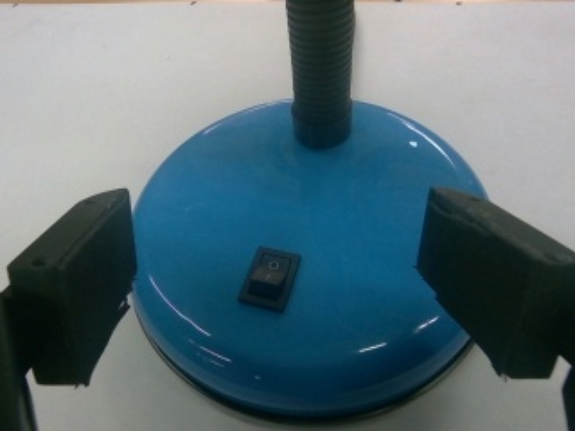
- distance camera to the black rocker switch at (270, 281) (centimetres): 12.3
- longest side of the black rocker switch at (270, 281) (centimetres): 2.0
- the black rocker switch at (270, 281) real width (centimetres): 1.4
